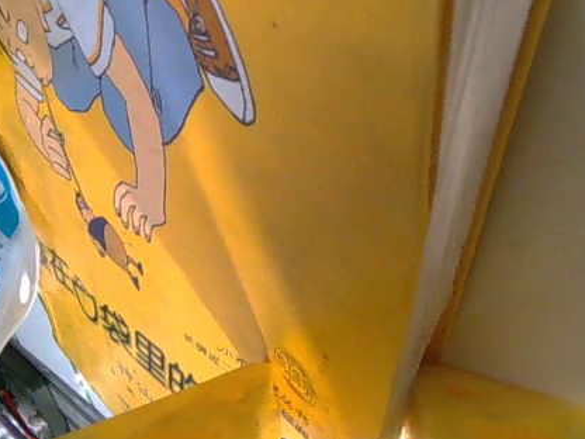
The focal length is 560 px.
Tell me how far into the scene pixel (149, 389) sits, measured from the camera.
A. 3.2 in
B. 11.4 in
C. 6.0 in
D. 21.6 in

C

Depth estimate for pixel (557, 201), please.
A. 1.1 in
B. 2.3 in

B

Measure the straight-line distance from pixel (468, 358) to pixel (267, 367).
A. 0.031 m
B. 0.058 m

A

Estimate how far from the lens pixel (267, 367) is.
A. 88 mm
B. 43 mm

A

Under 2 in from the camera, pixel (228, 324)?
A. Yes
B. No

B

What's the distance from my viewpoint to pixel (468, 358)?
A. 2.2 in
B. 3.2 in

B

